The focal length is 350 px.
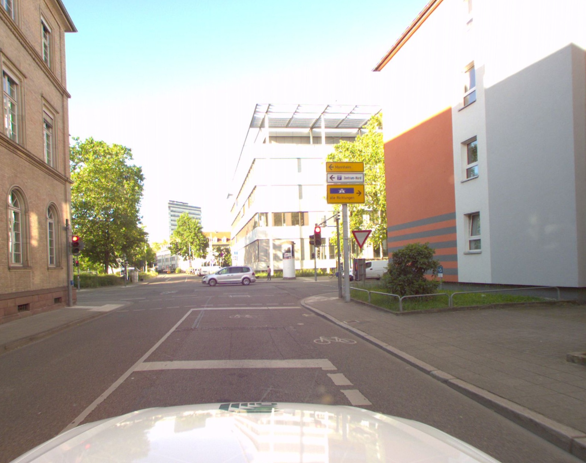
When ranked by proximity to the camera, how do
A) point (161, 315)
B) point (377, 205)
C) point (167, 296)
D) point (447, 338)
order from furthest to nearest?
point (377, 205) → point (167, 296) → point (161, 315) → point (447, 338)

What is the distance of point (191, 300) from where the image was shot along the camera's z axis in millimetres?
16429

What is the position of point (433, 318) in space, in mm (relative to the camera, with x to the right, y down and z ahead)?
(3459, 2217, 9384)

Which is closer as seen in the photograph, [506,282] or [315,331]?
[315,331]

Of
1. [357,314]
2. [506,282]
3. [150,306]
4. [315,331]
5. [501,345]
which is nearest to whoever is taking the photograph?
[501,345]

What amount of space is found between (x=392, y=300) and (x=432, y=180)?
7.73m

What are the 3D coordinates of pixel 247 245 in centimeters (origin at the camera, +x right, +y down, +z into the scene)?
(-825, 237, 6115)

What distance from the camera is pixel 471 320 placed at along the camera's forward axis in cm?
897

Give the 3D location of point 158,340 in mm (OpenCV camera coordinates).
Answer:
(-2955, 2349, 7226)

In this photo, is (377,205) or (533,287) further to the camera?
(377,205)

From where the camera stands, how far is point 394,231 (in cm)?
1999

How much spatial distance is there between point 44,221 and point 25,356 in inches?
349

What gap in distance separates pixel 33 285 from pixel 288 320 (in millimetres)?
9711

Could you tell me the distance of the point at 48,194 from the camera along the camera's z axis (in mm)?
13905

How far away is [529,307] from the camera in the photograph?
10.5 m

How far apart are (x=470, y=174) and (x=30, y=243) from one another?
17.1 m

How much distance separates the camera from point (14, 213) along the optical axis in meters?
11.7

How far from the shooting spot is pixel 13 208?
37.2 ft

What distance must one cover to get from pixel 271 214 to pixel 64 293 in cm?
3279

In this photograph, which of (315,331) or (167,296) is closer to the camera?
(315,331)

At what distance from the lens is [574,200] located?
36.5 feet

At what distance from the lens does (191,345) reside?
6.79 m

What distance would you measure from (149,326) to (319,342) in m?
5.06
